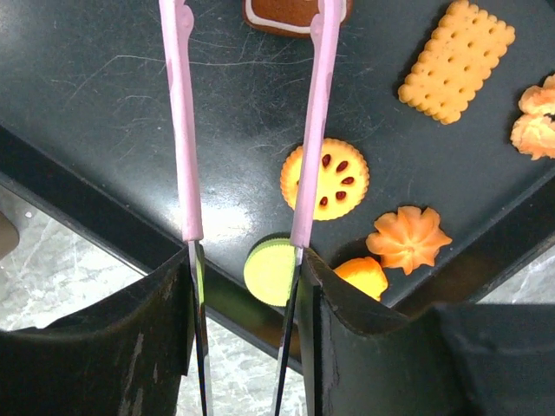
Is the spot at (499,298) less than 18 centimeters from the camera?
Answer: No
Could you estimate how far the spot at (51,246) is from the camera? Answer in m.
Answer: 0.228 meters
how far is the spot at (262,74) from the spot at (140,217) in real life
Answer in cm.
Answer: 10.7 centimeters
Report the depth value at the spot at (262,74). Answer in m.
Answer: 0.183 meters
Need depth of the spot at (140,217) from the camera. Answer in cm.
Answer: 21.7 centimeters
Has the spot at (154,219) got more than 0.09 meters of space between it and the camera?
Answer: Yes
